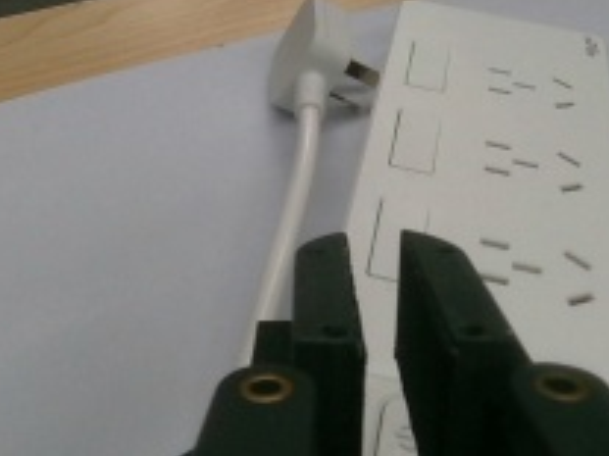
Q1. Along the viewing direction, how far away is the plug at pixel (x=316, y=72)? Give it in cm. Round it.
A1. around 23 centimeters

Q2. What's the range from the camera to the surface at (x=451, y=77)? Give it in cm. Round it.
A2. around 23 centimeters

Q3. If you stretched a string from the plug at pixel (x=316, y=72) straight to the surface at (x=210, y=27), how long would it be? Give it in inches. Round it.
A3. around 5 inches

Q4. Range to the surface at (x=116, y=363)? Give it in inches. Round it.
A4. around 7 inches

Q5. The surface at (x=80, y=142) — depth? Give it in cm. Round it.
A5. around 23 centimeters

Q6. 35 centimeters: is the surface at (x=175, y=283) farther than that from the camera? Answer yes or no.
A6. no

